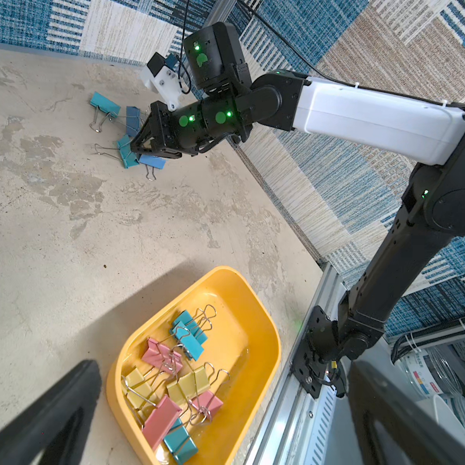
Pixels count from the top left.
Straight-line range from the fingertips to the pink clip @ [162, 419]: 24.8 centimetres.
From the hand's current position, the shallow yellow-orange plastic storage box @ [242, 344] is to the right.
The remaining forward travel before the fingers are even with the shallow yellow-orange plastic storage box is 24.3 centimetres.
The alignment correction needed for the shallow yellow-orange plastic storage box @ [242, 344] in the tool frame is 2.7 centimetres right and 27.7 centimetres down.
